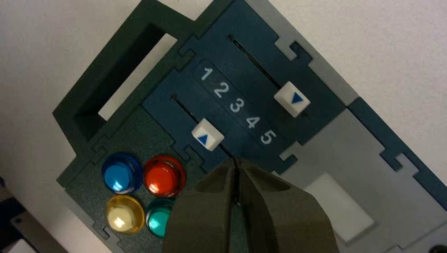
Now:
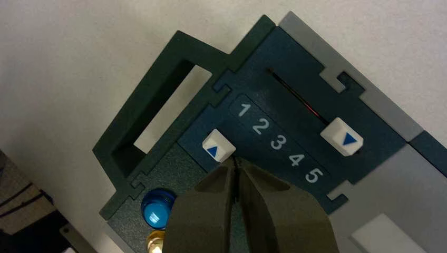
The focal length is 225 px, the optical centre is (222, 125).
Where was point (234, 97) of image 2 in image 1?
[198, 62]
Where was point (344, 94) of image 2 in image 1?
[295, 61]
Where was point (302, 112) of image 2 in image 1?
[258, 77]
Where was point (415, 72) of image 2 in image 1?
[361, 60]
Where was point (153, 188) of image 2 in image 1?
[115, 152]
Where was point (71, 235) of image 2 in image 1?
[24, 226]
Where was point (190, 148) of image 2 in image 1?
[154, 110]
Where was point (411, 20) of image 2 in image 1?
[358, 14]
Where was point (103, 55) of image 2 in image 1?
[71, 28]
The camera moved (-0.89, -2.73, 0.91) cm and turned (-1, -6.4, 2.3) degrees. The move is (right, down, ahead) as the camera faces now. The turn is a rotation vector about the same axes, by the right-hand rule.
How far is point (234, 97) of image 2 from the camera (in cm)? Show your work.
Match in image 1: (198, 62)
Lens distortion: small
Without the rotation = (198, 62) rotated by (1, 6.4, -2.3) degrees = (221, 59)
Parallax in y = 59 - 97 = -38 px
Pixels from centre = 59 - 125 = -66 px
Depth = (focal length * move down - pixels from centre * move ahead) / parallax = (225 * (-2.73) - (-66) * 0.91) / (-38) = (-614.25 - (-60.06)) / (-38) = -554.19 / (-38) = 14.6 cm
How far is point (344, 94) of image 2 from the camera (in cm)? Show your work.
Match in image 1: (295, 61)
Lens distortion: small
Without the rotation = (295, 61) rotated by (1, 6.4, -2.3) degrees = (322, 50)
Parallax in y = 50 - 94 = -44 px
Pixels from centre = 50 - 125 = -75 px
Depth = (focal length * move down - pixels from centre * move ahead) / parallax = (225 * (-2.73) - (-75) * 0.91) / (-44) = (-614.25 - (-68.25)) / (-44) = -546 / (-44) = 12.4 cm
